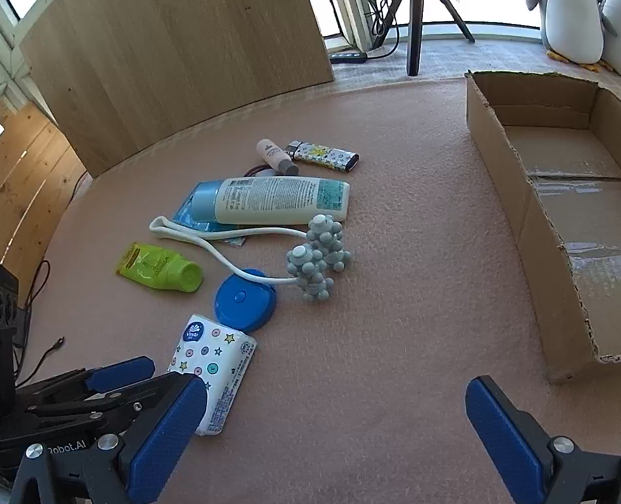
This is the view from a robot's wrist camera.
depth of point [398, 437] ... 5.9 in
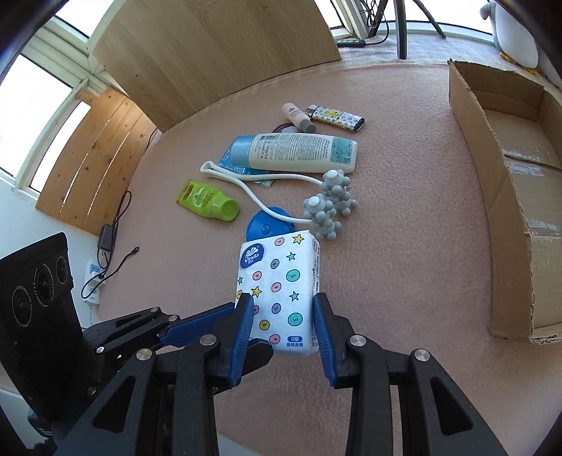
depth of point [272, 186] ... 9.4 in
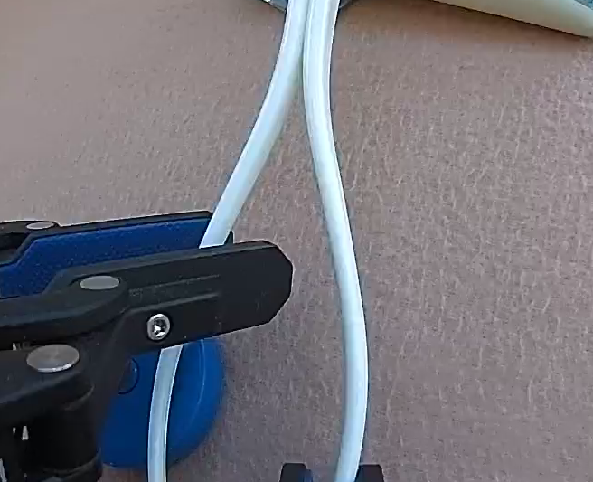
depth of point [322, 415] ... 5.3 in
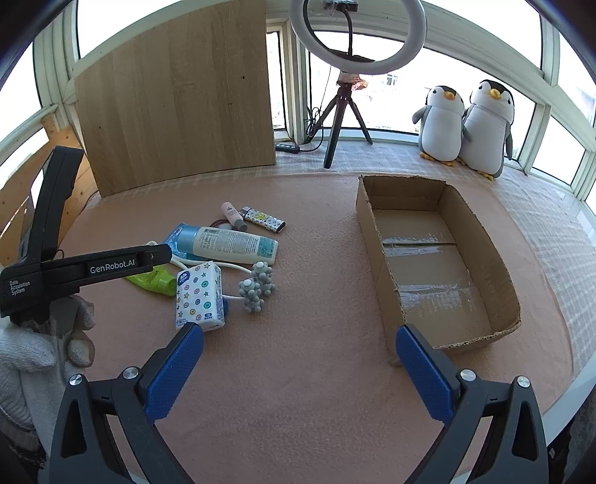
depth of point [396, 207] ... 13.9 in
